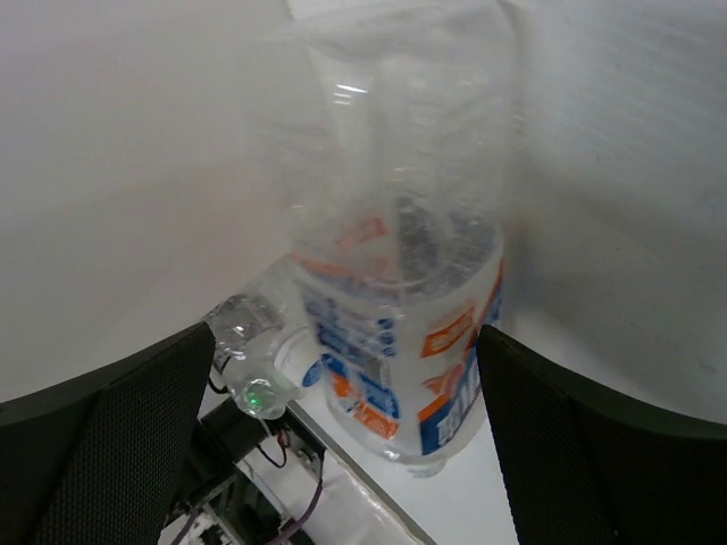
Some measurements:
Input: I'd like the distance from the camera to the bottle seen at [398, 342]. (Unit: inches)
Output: 5.0
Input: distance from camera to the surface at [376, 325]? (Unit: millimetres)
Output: 126
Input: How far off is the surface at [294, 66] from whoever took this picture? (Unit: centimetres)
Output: 17.4
